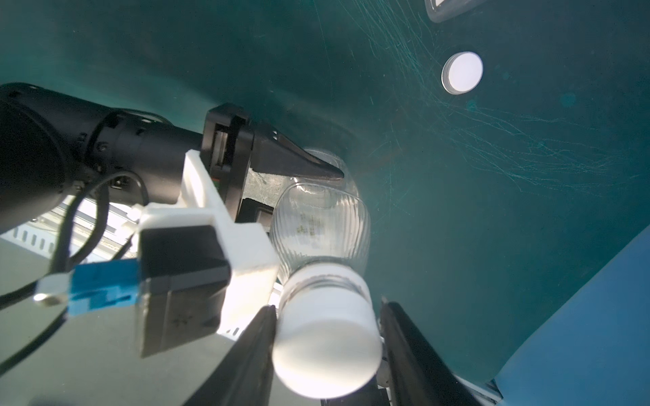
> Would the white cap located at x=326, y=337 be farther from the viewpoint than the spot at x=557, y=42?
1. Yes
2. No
2.
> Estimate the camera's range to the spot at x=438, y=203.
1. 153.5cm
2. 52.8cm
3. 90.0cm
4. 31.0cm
4.
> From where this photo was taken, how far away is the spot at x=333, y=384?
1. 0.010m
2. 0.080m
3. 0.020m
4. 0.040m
2.
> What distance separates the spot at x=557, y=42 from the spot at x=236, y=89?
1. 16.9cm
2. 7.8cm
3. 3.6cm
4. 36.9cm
4.
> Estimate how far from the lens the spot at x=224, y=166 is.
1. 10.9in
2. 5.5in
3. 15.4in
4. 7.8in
2.
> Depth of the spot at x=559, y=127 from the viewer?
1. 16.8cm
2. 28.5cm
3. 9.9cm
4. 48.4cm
2.
